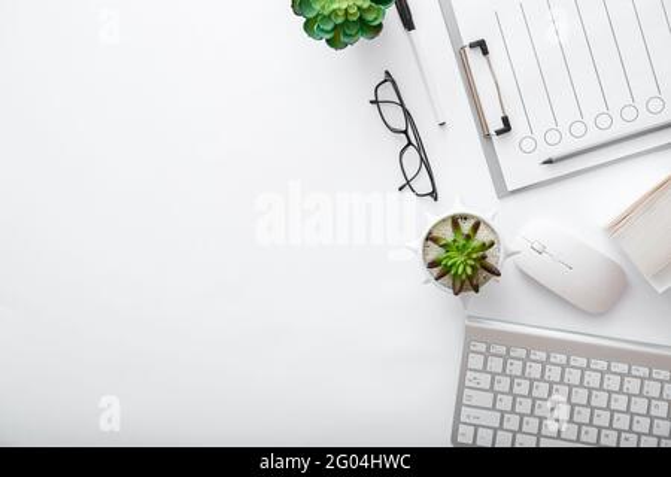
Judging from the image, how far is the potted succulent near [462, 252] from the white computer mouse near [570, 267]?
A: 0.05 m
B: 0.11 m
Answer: B
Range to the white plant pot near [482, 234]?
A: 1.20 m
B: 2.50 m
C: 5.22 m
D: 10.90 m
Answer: A
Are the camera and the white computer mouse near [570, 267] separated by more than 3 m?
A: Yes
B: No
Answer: B
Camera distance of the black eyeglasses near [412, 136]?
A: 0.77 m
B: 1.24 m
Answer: B
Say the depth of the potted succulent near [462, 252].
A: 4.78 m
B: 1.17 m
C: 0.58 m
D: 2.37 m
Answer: B
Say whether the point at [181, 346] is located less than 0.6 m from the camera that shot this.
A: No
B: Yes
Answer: A
